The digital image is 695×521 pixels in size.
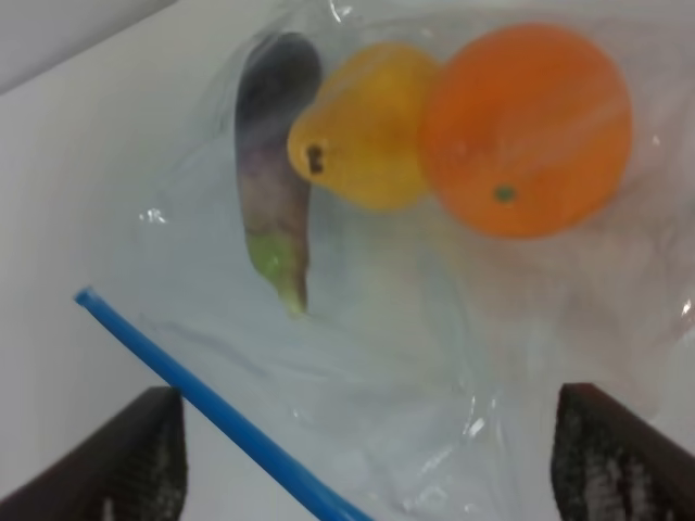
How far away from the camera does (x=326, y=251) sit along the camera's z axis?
0.353 m

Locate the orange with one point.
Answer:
(527, 130)

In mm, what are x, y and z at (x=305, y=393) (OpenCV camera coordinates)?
(-23, 70, 348)

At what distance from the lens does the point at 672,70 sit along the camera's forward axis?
0.842 ft

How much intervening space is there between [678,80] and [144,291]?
34.8cm

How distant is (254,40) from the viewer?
1.431 ft

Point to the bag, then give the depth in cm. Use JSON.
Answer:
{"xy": [358, 357], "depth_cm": 32.9}

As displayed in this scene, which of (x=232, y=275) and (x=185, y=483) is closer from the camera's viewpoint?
(x=185, y=483)

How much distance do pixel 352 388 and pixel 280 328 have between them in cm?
6.1

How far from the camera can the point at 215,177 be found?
43.3 centimetres

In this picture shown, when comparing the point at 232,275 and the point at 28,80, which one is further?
the point at 28,80

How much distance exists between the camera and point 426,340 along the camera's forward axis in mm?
306

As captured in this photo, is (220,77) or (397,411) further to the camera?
(220,77)

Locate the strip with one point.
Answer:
[217,408]

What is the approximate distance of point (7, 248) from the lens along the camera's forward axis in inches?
24.48

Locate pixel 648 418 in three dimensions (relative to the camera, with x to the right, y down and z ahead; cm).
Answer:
(10.7, 5.6, 23.9)

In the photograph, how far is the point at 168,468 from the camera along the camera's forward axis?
0.359 feet

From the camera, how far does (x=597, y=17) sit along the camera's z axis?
0.282 meters

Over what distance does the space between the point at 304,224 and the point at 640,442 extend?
283mm

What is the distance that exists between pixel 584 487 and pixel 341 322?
239 mm
